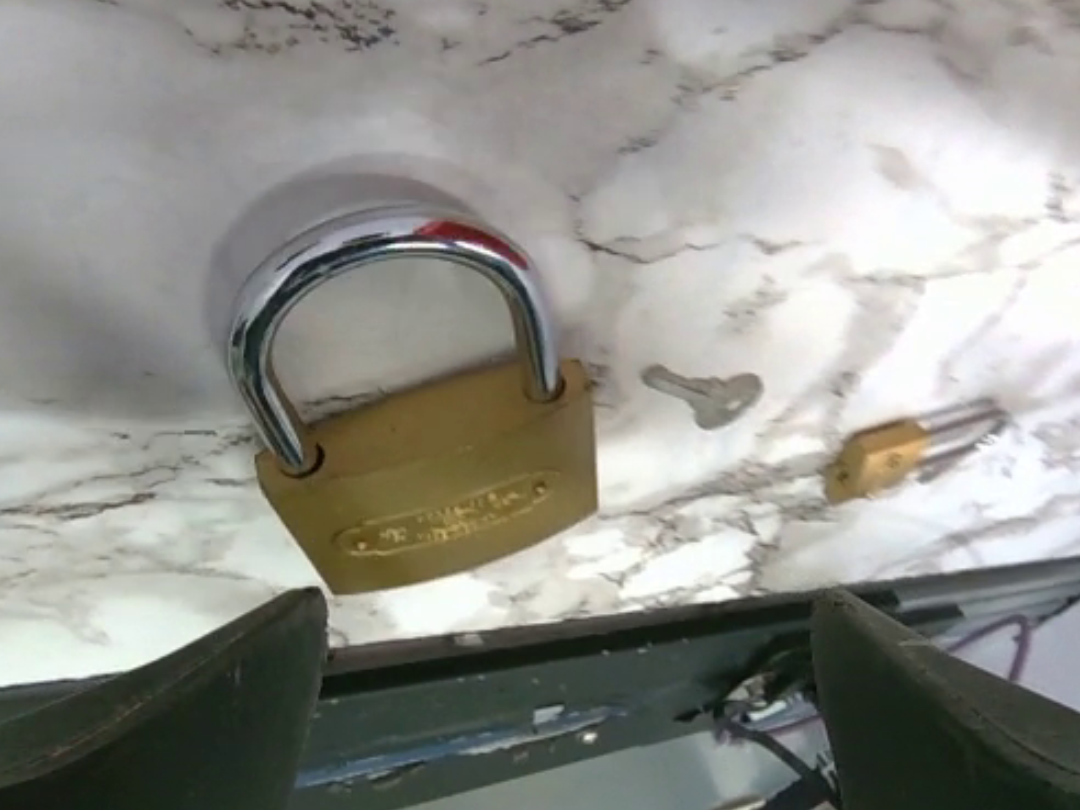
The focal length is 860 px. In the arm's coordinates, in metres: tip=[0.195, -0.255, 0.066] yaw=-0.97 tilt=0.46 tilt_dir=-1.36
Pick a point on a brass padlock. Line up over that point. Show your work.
Brass padlock: at (448, 475)
Spot straight below the gripper: (478, 414)
Error right in the image: about -0.009 m
Error up in the image: about -0.008 m
Image right, in the arm's axes = (cos(yaw), sin(yaw)) = (cos(-0.97), sin(-0.97)) = (0.565, -0.825)
Image up, in the arm's axes = (-sin(yaw), cos(yaw)) = (0.825, 0.565)
Move = error right * image right + error up * image up = -0.009 * (0.565, -0.825) + (-0.008) * (0.825, 0.565) = (-0.012, 0.003) m
New position = tip + move = (0.195, -0.255) + (-0.012, 0.003) = (0.183, -0.252) m
Distance to move = sqrt((-0.012)^2 + 0.003^2) = 0.012 m
Already lined up (within 0.02 m)? 0.012 < 0.02, so yes
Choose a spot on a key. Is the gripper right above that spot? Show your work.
Key: at (716, 402)
Spot straight below the gripper: (478, 414)
Error right in the image: about 0.064 m
Error up in the image: about -0.045 m
Image right, in the arm's axes = (cos(yaw), sin(yaw)) = (cos(-0.97), sin(-0.97)) = (0.565, -0.825)
Image up, in the arm's axes = (-sin(yaw), cos(yaw)) = (0.825, 0.565)
Move = error right * image right + error up * image up = 0.064 * (0.565, -0.825) + (-0.045) * (0.825, 0.565) = (-0.001, -0.078) m
New position = tip + move = (0.195, -0.255) + (-0.001, -0.078) = (0.194, -0.333) m
Distance to move = sqrt((-0.001)^2 + (-0.078)^2) = 0.078 m
Lined up (within 0.02 m)? 0.078 >= 0.02, so no
